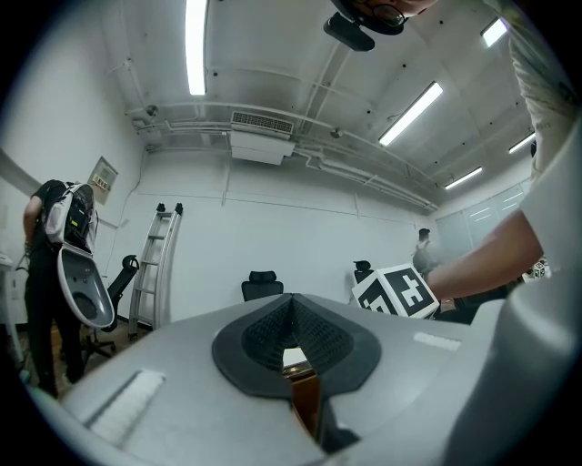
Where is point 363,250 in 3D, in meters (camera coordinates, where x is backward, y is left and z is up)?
(-3.318, -1.784, -0.508)

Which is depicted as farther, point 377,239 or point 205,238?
point 377,239

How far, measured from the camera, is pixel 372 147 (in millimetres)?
3385

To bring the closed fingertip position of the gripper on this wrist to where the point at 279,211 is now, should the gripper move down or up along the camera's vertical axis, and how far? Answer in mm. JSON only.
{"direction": "up", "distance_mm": 478}

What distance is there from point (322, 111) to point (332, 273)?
11.959 feet

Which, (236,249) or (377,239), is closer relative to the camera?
(236,249)

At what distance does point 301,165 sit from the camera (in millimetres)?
3534

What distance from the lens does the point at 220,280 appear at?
2.23 metres

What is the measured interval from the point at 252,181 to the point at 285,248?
5.555ft

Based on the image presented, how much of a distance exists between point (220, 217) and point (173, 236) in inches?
38.88

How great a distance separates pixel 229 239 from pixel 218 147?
2.33m

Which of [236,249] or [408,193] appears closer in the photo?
[236,249]

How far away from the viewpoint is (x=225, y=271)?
2.30 m

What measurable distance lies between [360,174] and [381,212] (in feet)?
5.46

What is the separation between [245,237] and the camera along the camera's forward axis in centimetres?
259.4

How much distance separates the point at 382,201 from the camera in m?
4.14

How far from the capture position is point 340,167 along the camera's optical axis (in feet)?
9.51

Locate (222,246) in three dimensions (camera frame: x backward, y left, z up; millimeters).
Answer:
(-2412, 1351, -285)

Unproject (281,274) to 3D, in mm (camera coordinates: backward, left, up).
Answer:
(-2588, 245, -840)

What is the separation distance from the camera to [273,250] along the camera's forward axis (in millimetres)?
2672

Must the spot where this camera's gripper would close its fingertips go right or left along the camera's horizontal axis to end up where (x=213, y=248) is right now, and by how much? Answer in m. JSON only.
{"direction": "left", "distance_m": 1.520}

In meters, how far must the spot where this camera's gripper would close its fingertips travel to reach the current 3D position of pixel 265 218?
2.79

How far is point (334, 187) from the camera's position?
3.64 m

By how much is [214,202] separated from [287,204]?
158.4 cm

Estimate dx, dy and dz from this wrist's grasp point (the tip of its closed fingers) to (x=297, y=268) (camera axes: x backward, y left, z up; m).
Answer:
(-2.607, -0.067, -0.692)
